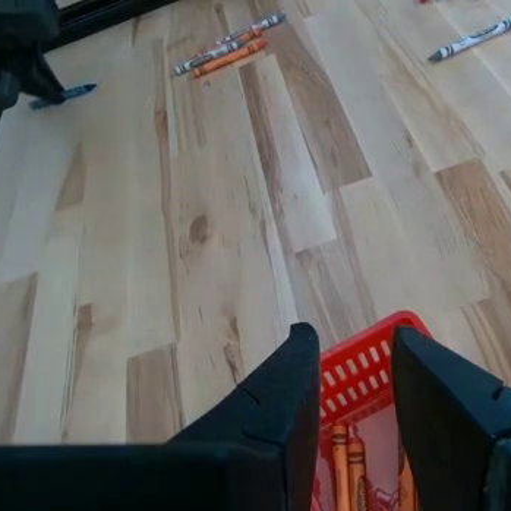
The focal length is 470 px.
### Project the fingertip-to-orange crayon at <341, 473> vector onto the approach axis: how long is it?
around 0.107 m

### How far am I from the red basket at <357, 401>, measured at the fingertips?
around 0.179 m

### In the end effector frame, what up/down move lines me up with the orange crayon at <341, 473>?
down by 0.144 m

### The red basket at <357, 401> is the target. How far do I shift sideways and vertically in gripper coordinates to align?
right by 0.013 m / down by 0.117 m

